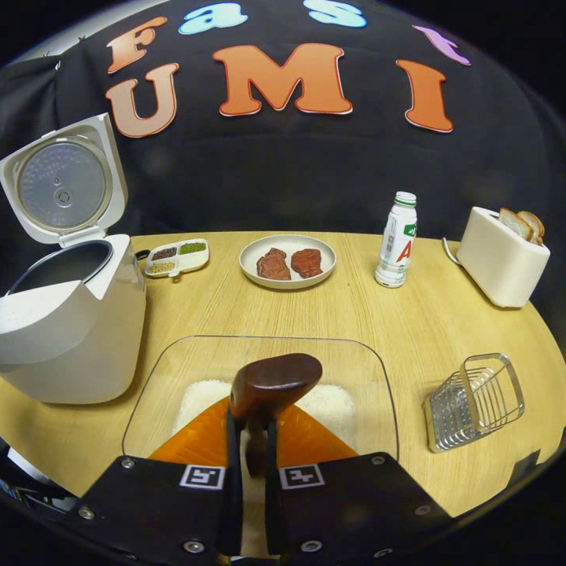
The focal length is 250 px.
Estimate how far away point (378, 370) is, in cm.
29.8
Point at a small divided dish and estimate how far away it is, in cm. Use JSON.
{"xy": [175, 258], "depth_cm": 64.8}
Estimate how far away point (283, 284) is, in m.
0.47
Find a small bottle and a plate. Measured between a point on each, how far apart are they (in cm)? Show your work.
Small bottle: pixel (402, 221), depth ≈ 36.4 cm
Plate: pixel (291, 242), depth ≈ 61.6 cm
Difference in the image plane ≈ 16.1 cm
Depth difference = 61.6 - 36.4 = 25.2 cm
Straight-line distance = √(difference in the image plane² + depth difference²) = √(16.1² + 25.2²) = 29.9 cm
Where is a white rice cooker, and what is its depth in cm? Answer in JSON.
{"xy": [53, 335], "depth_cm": 17.6}
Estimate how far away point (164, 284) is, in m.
0.57
